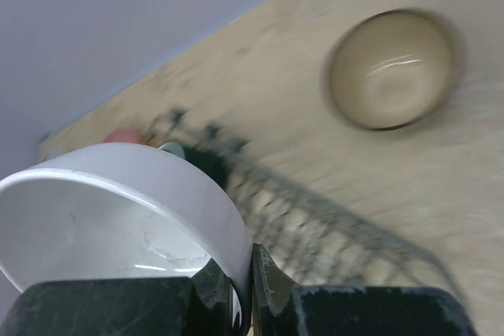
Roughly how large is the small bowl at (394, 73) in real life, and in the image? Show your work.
Physical size ≈ 12.1 cm
Opposite edges: (365, 21), (420, 117)
Size in the image = √((420 − 365)² + (117 − 21)²) = 111 px
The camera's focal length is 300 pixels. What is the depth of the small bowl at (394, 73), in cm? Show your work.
Depth = focal length × physical size / size in the image = 300 × 12.1 / 111 = 32.7 cm
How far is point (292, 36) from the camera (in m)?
0.455
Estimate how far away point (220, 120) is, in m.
0.507
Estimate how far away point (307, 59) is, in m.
0.435
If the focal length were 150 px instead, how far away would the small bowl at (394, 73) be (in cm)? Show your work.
Depth = focal length × physical size / size in the image = 150 × 12.1 / 111 = 16.4 cm
